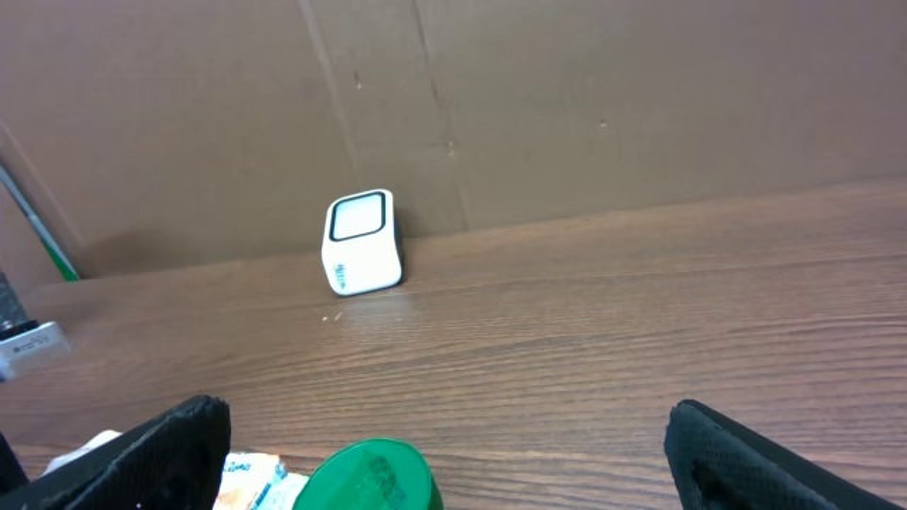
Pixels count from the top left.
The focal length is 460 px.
In the end effector frame, the vertical misalignment between the approach axis and the green-lidded jar at column 373, row 476 is 102mm down.
The side offset from the fingertips to the green-lidded jar at column 373, row 476 works out to 34mm left.
Along the gripper's pointing direction, the green-lidded jar at column 373, row 476 lies ahead of the fingertips by 70mm.
